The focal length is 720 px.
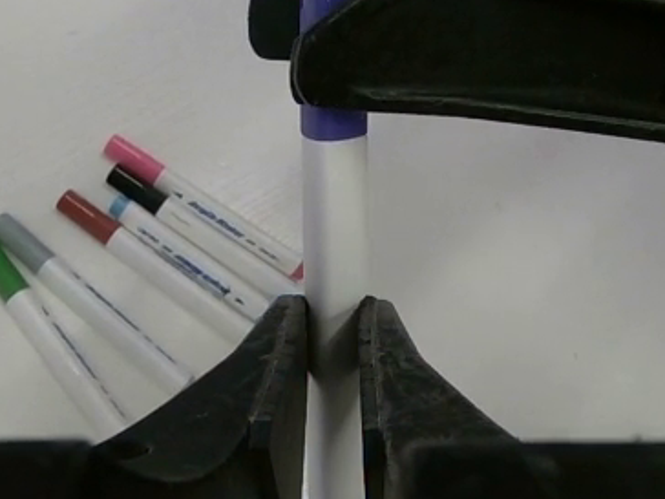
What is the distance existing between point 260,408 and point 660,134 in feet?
0.302

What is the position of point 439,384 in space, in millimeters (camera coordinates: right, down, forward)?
(14, 18, 96)

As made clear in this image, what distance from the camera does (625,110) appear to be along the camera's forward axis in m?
0.131

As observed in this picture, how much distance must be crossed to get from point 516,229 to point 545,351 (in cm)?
8.0

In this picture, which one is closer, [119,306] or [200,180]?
[119,306]

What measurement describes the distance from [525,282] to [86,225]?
0.264 meters

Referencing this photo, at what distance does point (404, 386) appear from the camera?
0.095 meters

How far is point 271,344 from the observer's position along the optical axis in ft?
0.372

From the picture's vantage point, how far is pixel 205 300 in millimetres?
361

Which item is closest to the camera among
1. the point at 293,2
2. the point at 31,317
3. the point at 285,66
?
the point at 293,2

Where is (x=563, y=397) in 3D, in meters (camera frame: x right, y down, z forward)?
(0.143, 0.091, 0.438)

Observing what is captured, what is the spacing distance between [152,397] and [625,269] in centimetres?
32.8

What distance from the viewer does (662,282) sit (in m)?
0.498

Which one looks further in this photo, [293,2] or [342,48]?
[293,2]

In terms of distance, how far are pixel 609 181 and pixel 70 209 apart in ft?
1.189

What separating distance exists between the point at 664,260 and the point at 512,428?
187 mm

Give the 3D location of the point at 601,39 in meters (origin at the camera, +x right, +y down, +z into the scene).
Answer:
(0.048, -0.037, 0.124)

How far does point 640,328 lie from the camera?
0.478 metres

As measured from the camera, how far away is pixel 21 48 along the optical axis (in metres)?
0.367

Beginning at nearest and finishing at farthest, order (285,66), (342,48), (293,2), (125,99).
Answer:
(342,48) < (293,2) < (125,99) < (285,66)

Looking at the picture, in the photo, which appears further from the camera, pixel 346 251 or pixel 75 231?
pixel 75 231

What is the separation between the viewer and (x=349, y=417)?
151 millimetres

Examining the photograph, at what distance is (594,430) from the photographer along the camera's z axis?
44.0 cm
